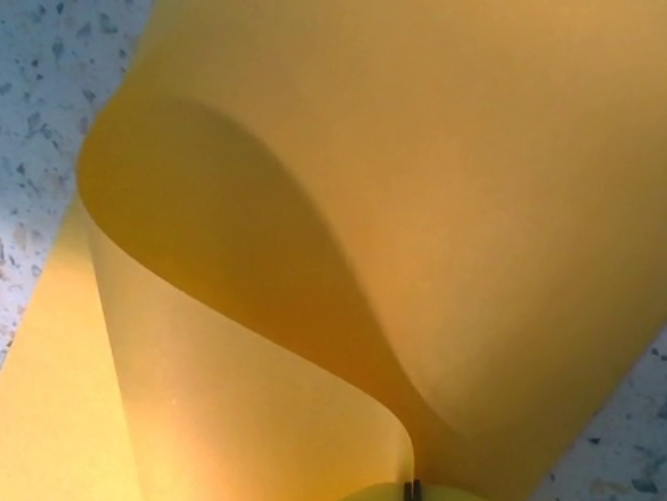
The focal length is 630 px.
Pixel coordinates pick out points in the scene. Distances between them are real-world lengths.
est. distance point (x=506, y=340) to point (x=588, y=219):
21 mm.
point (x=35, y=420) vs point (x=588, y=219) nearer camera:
Point (x=588, y=219).
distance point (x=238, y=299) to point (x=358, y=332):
22 mm.
